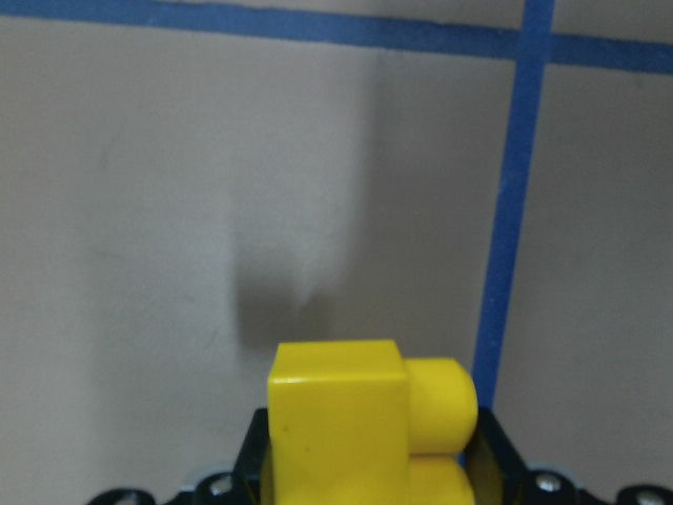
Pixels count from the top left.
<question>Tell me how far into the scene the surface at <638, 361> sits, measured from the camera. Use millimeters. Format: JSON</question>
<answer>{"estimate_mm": 211}</answer>
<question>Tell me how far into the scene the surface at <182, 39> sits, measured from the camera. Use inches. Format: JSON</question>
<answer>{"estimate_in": 7.5}</answer>
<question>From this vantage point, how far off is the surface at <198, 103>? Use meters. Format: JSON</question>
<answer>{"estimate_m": 0.195}</answer>
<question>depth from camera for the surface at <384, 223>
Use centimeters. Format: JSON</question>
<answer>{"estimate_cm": 20.2}</answer>
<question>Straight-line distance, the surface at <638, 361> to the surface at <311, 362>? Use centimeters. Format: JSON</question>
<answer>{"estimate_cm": 15.5}</answer>
